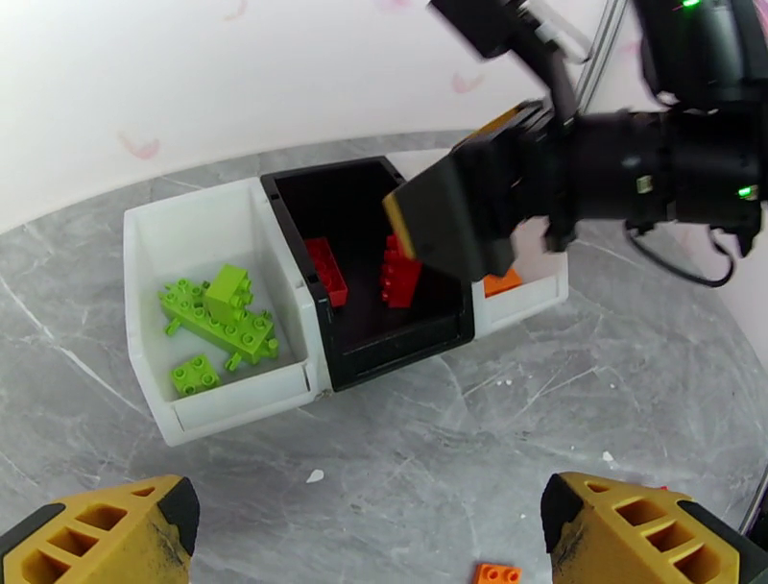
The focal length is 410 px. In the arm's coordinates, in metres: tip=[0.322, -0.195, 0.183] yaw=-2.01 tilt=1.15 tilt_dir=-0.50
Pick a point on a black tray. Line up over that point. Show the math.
Black tray: at (350, 206)
Where the gripper would land: (336, 544)
Offset right in the image ≈ -0.002 m
Offset up in the image ≈ 0.291 m
Image right, in the arm's axes = (cos(yaw), sin(yaw)) = (cos(-2.01), sin(-2.01)) = (-0.425, -0.905)
Image up, in the arm's axes = (-sin(yaw), cos(yaw)) = (0.905, -0.425)
Move = offset right * image right + offset up * image up = -0.002 * (-0.425, -0.905) + 0.291 * (0.905, -0.425) = (0.264, -0.122) m
Target = tip + move = (0.322, -0.195) + (0.264, -0.122) = (0.586, -0.317) m
Length of the move = sqrt(0.264^2 + (-0.122)^2) = 0.291 m
Lined up already (within 0.02 m)? 0.291 >= 0.02, so no
